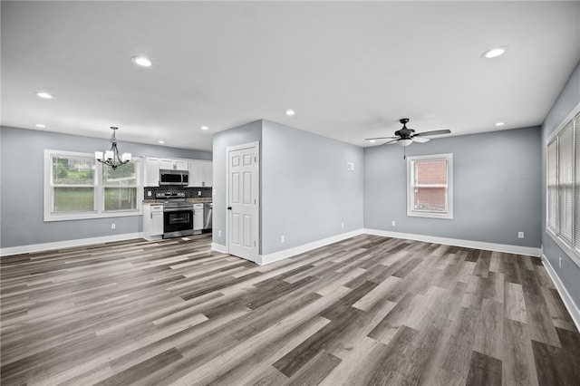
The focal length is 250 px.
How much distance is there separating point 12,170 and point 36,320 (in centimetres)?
421

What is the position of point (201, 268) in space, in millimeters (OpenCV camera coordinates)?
(-1496, 1281, 4176)

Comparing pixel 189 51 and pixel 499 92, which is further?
pixel 499 92

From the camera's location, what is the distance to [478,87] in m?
3.04

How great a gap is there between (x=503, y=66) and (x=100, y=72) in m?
4.20

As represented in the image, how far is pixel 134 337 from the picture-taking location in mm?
2252

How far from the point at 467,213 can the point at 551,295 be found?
2.75 m

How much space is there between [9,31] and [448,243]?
24.7 ft

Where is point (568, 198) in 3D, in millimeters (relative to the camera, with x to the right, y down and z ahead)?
(3261, 69, 2887)

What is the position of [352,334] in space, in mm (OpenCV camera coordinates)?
(575, 1313, 2283)

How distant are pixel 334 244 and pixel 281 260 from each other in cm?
177

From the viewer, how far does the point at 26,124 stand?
4730mm

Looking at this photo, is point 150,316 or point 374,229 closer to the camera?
point 150,316

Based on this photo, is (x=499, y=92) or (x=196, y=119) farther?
(x=196, y=119)

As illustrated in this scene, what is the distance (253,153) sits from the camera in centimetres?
455

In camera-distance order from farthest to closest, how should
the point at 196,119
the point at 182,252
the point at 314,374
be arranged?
the point at 182,252
the point at 196,119
the point at 314,374

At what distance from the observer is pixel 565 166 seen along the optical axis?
3.01 metres

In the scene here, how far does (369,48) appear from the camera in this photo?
219 cm

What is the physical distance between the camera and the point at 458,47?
2.18 meters

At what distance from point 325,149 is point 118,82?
413 cm

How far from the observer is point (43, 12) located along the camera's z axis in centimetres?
175

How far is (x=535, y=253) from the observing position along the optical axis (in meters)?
4.83

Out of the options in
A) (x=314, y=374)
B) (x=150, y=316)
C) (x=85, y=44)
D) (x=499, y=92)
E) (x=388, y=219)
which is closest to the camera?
(x=314, y=374)
